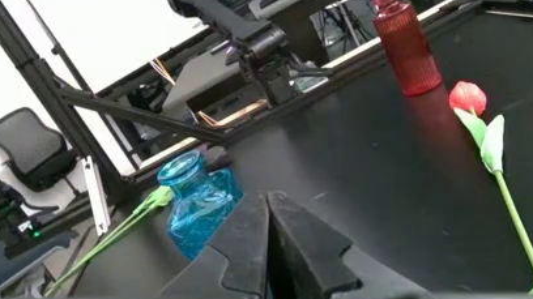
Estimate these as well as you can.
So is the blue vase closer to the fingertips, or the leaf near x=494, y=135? blue vase
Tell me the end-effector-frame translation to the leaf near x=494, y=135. right 0.228 m, then down 0.078 m, then forward 0.266 m
